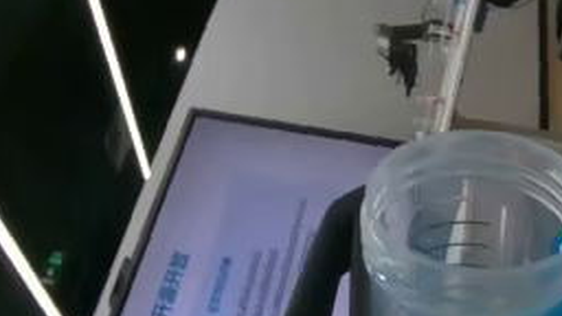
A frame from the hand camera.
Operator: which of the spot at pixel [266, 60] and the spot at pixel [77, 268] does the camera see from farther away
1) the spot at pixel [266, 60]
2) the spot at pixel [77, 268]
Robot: 2
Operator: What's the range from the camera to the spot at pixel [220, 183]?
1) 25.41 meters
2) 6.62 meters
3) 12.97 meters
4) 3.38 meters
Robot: 4
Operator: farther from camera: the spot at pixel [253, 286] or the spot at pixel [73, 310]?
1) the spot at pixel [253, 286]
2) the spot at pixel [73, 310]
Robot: 2
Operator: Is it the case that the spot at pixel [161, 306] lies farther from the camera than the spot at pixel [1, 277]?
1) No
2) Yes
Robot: 1
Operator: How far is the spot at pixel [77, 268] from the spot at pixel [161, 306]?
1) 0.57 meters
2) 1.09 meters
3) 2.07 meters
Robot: 3
